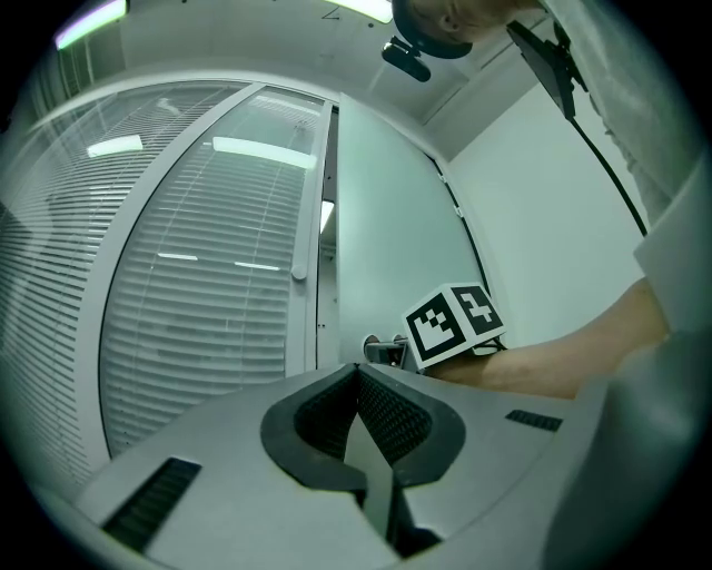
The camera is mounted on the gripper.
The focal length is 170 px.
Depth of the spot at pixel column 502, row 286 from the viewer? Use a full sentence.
The spot at pixel column 502, row 286 lies at roughly 77.3 cm from the camera.

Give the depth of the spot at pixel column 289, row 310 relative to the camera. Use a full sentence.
In this image, the depth of the spot at pixel column 289, row 310 is roughly 29.3 cm.

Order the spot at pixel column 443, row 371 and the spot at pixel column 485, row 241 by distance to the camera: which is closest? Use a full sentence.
For the spot at pixel column 443, row 371 versus the spot at pixel column 485, row 241, closer to the camera is the spot at pixel column 443, row 371.

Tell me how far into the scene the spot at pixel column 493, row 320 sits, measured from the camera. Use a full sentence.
The scene depth at the spot at pixel column 493, row 320 is 13.8 cm.

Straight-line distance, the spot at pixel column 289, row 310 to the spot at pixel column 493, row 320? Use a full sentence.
The straight-line distance between the spot at pixel column 289, row 310 and the spot at pixel column 493, row 320 is 30.1 cm.

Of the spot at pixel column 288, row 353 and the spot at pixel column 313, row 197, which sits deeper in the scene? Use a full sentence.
For the spot at pixel column 288, row 353 versus the spot at pixel column 313, row 197, the deeper object is the spot at pixel column 313, row 197.

